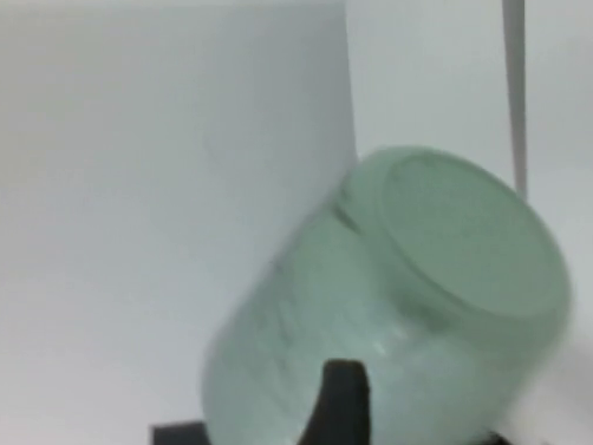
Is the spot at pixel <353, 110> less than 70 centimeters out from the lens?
No.
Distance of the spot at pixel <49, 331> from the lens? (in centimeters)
Around 102.0 centimeters.
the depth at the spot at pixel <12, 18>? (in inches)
Around 39.1 inches.
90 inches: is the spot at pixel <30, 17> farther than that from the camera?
No.
